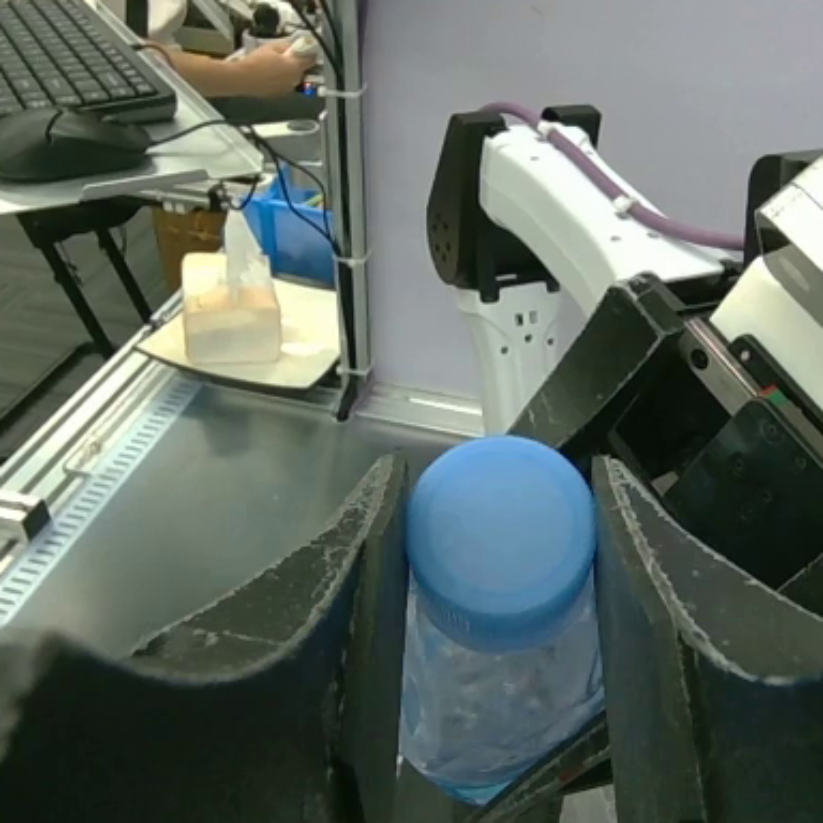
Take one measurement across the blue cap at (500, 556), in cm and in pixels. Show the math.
Actual span ≈ 3.3 cm
Endpoints: (500, 438), (500, 650)
Span in the image = 650 - 438 = 212 px
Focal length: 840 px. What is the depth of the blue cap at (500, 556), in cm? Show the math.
Depth = focal length · actual span / span in the image = 840 · 3.3 / 212 = 13.1 cm
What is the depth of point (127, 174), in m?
0.558
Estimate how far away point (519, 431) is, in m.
0.244
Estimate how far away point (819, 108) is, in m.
0.709
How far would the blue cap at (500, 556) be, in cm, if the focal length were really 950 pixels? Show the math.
Depth = focal length · actual span / span in the image = 950 · 3.3 / 212 = 14.8 cm
